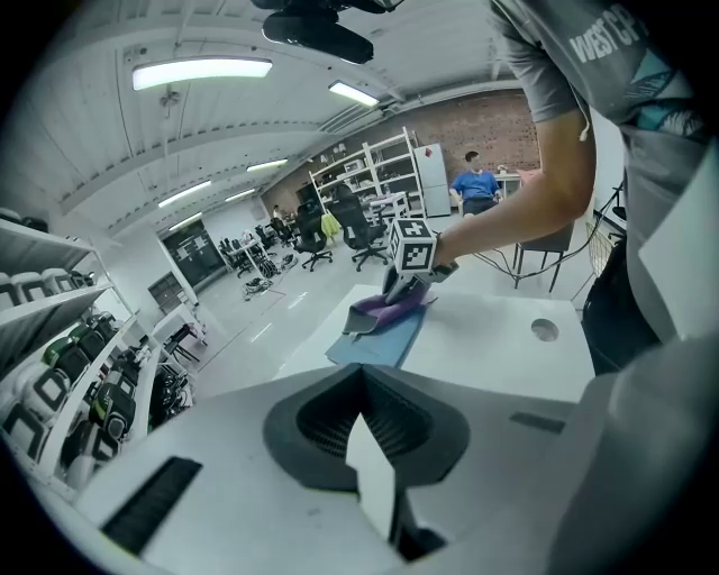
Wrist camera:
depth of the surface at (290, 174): 502.9 cm
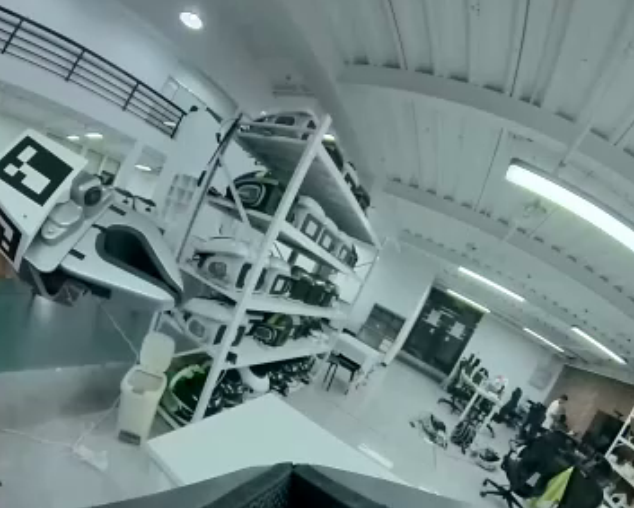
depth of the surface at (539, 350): 511.3 cm
